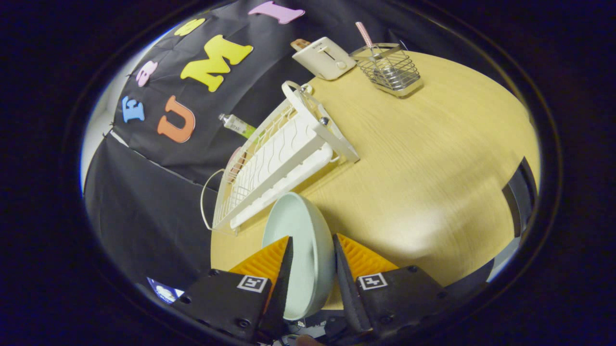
point column 394, row 253 camera range (millimeters) = 103
farthest of the small tube at column 237, row 125 and the wooden table at column 432, row 168 = small tube
measured depth of point column 378, row 237 (millimeters) = 123
